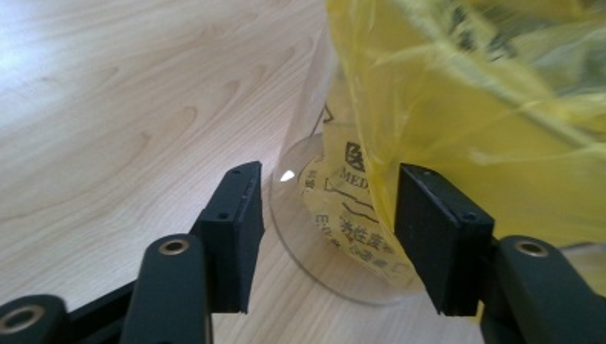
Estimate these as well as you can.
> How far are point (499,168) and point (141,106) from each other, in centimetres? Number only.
23
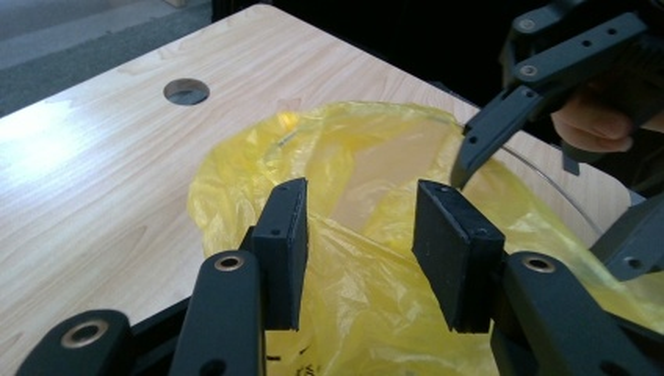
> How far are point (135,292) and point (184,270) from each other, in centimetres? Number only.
3
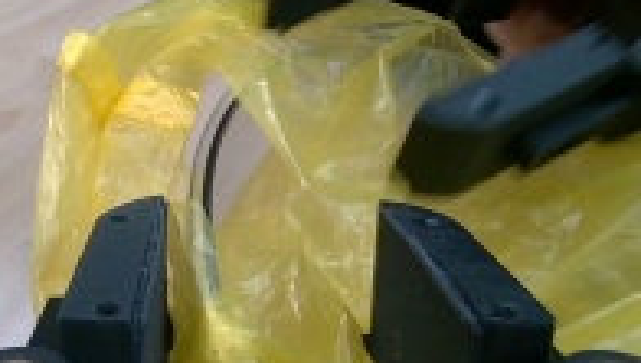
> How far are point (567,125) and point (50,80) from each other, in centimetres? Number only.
29
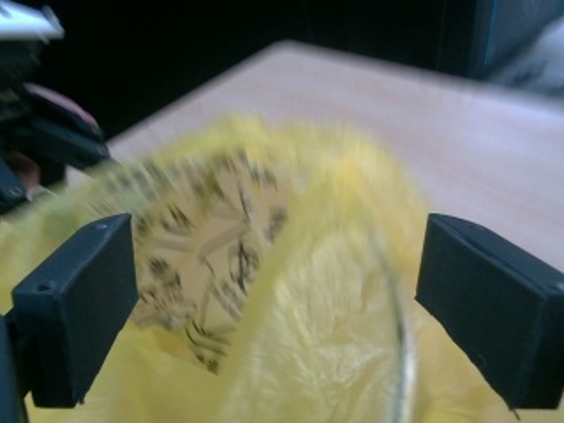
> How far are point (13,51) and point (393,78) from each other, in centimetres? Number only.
40
